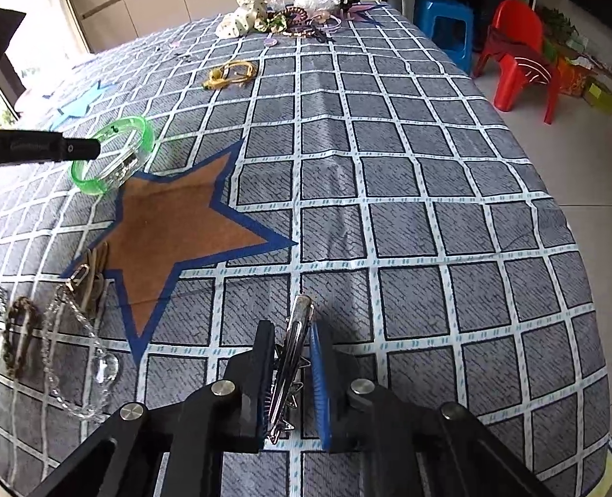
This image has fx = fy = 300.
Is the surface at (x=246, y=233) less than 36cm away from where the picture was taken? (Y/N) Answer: Y
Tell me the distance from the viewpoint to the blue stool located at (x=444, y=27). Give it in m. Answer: Roughly 1.042m
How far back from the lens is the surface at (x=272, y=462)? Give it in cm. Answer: Roughly 10.6cm
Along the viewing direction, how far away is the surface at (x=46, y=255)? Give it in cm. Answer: Roughly 17.2cm
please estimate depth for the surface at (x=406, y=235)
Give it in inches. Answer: Roughly 6.2in
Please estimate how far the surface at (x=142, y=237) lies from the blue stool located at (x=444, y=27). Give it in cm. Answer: Roughly 158.2cm
